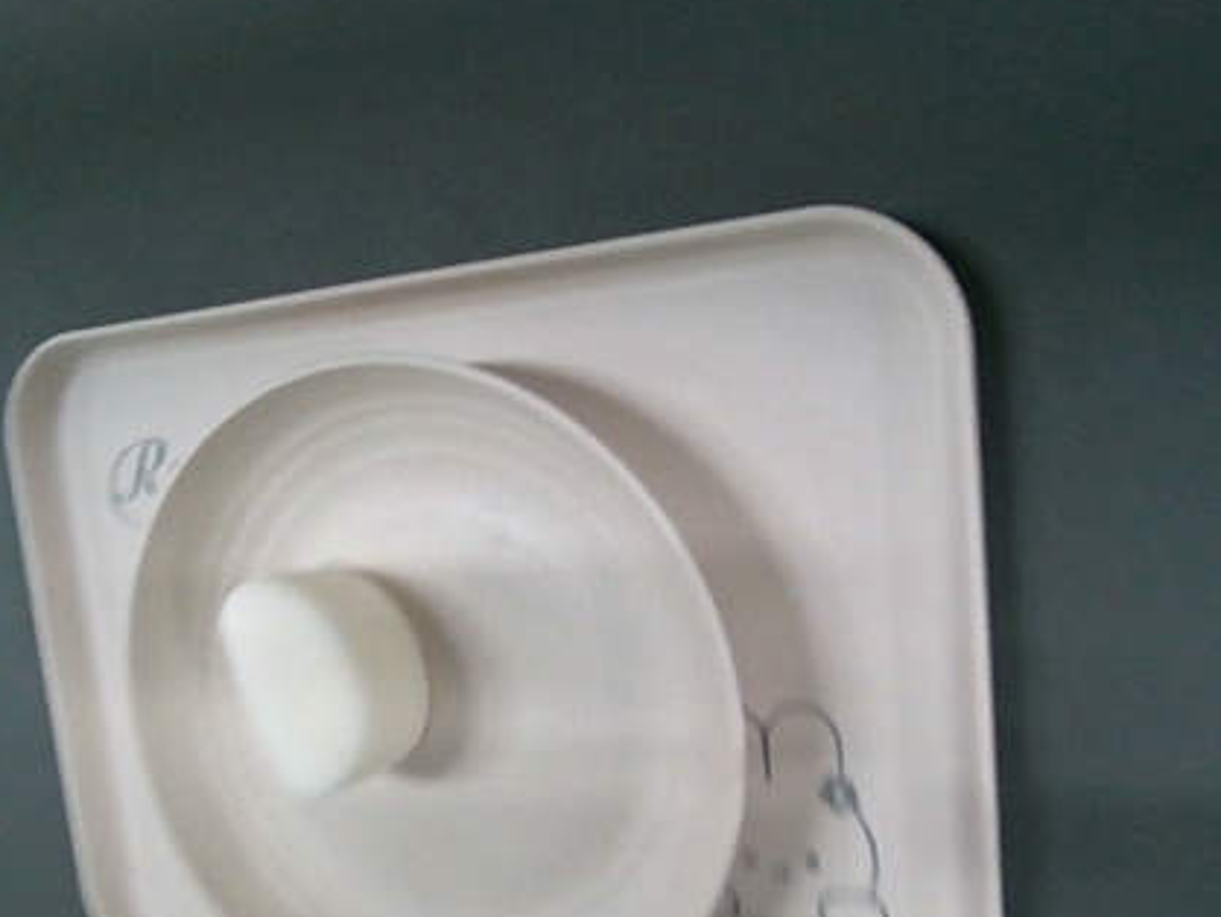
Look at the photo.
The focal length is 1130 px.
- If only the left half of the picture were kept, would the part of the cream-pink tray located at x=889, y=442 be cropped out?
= yes
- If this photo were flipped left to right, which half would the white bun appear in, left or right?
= right
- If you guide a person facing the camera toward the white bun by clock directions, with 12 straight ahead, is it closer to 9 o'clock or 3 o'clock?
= 3 o'clock
